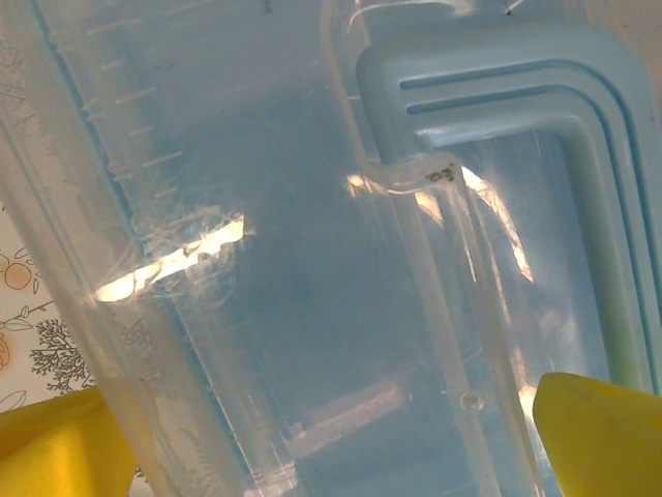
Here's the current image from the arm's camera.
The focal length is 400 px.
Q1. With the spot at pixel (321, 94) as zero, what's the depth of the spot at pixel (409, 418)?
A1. About 32 mm further away.

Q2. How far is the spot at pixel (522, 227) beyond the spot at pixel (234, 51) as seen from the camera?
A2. Roughly 29 mm.

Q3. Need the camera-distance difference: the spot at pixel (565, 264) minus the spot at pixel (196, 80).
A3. Something like 34 mm.

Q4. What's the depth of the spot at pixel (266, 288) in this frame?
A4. Somewhere near 195 mm.

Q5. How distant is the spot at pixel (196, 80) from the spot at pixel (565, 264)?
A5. Best guess: 203 mm.

